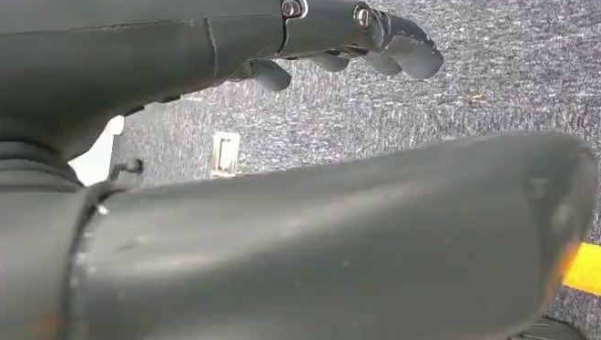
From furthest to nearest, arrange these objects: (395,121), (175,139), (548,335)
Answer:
(175,139), (395,121), (548,335)

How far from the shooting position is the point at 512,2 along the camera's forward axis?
1.072 feet

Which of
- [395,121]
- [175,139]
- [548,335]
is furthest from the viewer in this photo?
[175,139]

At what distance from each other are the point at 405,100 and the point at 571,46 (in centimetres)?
14.9

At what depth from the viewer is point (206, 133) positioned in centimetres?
59.5

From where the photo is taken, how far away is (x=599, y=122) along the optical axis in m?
0.286

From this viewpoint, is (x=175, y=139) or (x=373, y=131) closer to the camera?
(x=373, y=131)

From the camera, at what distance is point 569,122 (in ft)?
0.979

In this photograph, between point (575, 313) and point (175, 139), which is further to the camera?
point (175, 139)

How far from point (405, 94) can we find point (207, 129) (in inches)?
12.59

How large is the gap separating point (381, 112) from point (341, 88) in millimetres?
59

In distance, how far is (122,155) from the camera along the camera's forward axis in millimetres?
745

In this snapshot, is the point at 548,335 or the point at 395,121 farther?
the point at 395,121

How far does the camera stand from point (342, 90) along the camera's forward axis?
17.25 inches

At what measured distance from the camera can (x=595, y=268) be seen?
0.935 ft

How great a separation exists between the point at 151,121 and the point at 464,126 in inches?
20.69

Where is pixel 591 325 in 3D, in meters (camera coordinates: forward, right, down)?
(0.285, 0.227, 0.122)

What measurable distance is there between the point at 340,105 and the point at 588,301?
11.63 inches

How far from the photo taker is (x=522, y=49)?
1.054ft

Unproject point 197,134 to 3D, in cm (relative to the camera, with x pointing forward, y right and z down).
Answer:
(60.9, -15.7, -5.4)

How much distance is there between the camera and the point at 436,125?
0.369 metres

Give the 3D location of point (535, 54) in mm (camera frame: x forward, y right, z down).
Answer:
(315, 200, -98)

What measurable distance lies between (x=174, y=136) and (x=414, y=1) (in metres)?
0.427
